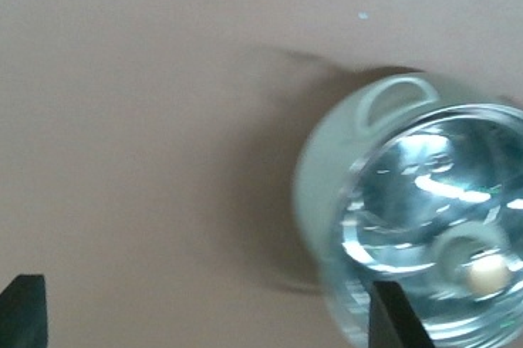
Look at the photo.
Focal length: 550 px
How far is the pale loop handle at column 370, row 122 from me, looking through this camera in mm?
472

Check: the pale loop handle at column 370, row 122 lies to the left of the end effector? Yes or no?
no

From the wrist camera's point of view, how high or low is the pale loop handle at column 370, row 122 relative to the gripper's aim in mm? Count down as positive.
-17

